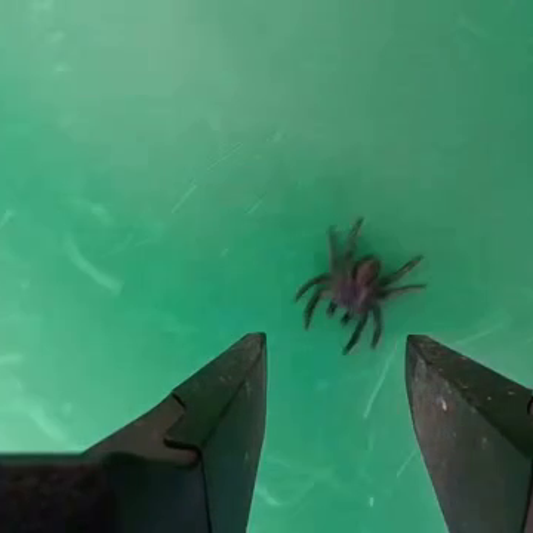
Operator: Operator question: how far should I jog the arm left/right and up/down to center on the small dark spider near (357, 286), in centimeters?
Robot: right 0.7 centimeters / up 0.6 centimeters
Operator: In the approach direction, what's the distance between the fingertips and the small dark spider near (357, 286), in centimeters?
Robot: 2.7 centimeters
